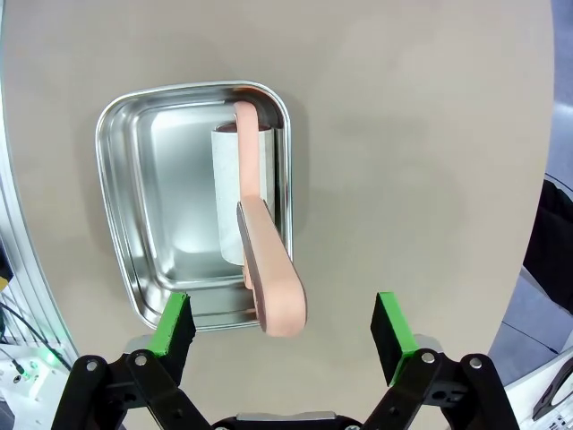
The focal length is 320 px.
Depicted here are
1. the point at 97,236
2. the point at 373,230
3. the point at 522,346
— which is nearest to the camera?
the point at 97,236

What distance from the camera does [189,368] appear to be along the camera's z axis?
1.094ft

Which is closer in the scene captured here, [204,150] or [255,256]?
[255,256]

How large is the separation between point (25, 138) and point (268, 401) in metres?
0.406

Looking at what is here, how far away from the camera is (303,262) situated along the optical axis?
0.305 m

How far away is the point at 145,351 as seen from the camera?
0.308 ft

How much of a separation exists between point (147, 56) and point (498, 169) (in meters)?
0.364

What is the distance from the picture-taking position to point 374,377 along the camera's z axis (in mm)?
397

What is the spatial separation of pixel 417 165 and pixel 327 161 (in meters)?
0.091

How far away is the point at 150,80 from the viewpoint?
0.221 m

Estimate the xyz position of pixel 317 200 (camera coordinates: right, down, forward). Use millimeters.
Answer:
(26, -18, 284)

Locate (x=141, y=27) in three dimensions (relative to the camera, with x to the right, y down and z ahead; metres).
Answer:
(-0.113, -0.150, 0.203)

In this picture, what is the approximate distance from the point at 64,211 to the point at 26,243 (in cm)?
25.2

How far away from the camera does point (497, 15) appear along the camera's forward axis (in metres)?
0.240

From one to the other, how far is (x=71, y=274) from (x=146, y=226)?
10.5cm

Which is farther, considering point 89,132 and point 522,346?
point 522,346

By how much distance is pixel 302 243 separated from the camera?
0.297 metres

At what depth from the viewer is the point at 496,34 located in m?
0.248

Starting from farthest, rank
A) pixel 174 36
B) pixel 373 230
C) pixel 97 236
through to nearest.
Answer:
pixel 373 230, pixel 97 236, pixel 174 36

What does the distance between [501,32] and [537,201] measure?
0.220m

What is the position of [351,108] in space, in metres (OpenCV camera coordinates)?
(0.053, -0.093, 0.258)

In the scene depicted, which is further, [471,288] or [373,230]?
[471,288]

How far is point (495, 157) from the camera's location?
0.987 feet
